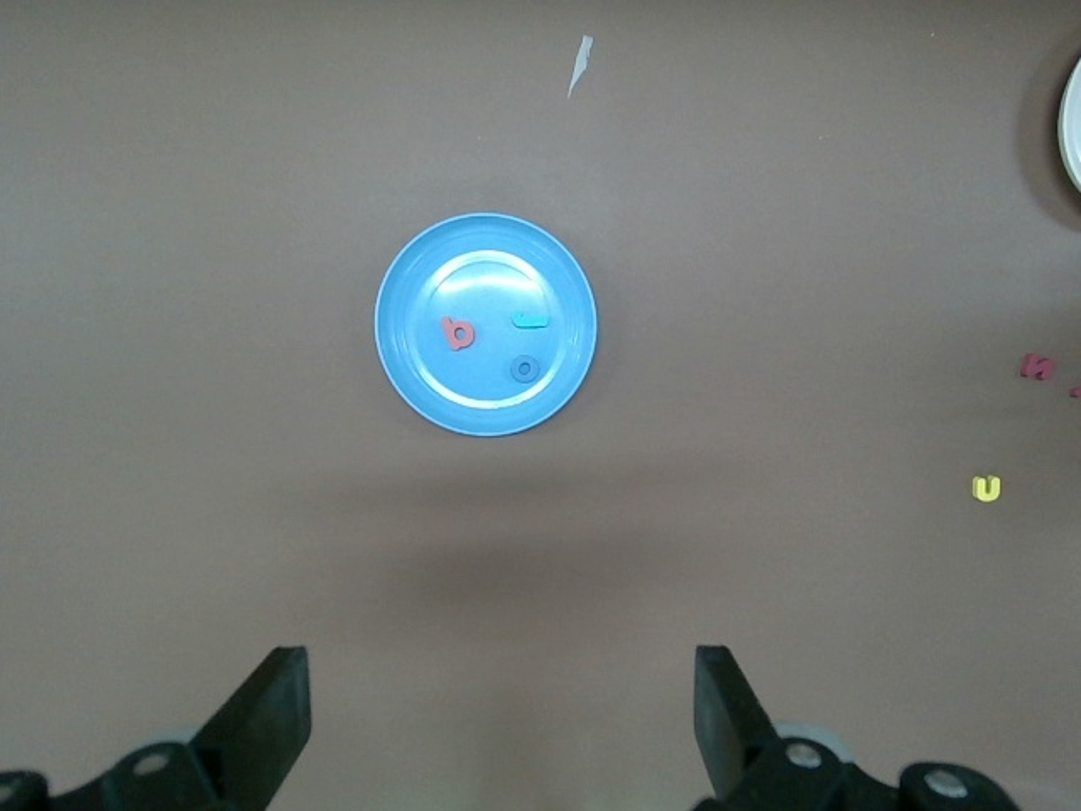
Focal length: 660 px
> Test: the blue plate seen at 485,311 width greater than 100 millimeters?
yes
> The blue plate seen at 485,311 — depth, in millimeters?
600 millimeters
